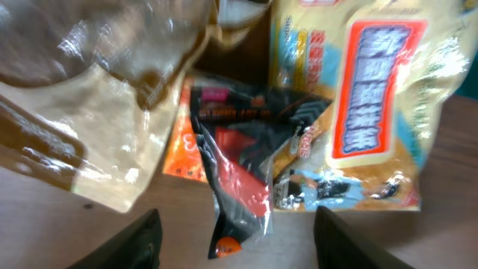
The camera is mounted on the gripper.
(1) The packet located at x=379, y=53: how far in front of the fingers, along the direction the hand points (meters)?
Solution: About 0.07 meters.
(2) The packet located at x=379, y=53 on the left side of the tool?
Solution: no
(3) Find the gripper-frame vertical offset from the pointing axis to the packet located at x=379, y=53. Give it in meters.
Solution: Approximately 0.05 meters up.
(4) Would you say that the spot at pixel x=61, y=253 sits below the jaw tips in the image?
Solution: Yes.
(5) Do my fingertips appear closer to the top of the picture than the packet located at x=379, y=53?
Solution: No.
